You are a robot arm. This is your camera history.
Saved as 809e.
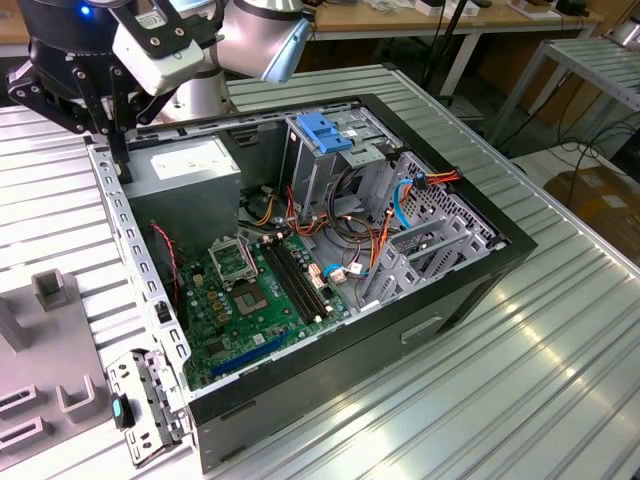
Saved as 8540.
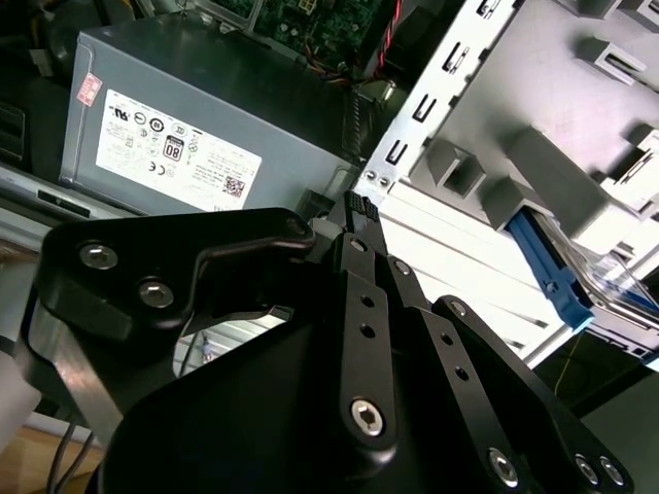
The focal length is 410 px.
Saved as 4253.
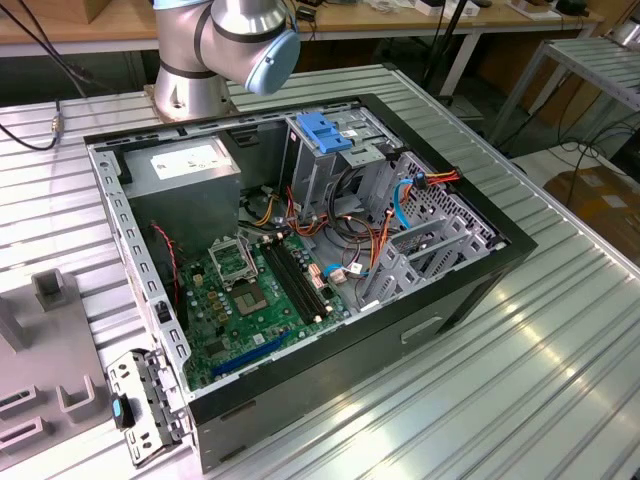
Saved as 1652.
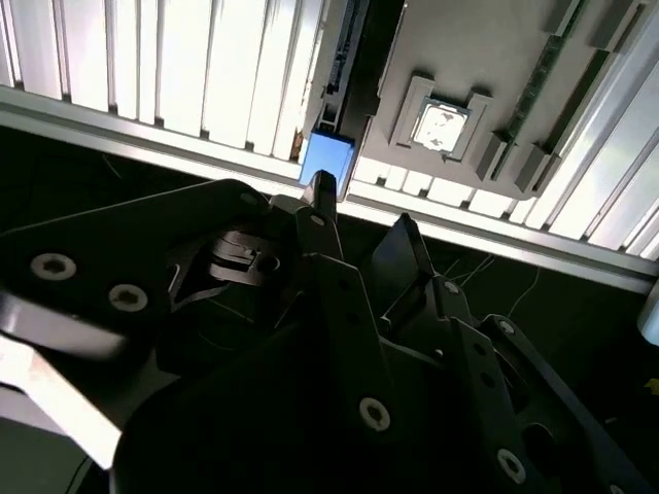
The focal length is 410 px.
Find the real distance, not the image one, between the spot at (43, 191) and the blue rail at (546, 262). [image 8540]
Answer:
319 mm
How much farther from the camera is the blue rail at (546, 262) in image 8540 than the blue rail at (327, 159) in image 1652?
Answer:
104 mm
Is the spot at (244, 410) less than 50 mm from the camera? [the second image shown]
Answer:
no
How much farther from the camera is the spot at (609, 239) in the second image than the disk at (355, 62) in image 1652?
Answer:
63 mm
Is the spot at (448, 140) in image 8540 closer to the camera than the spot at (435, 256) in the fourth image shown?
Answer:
yes
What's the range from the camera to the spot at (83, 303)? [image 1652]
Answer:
64 mm
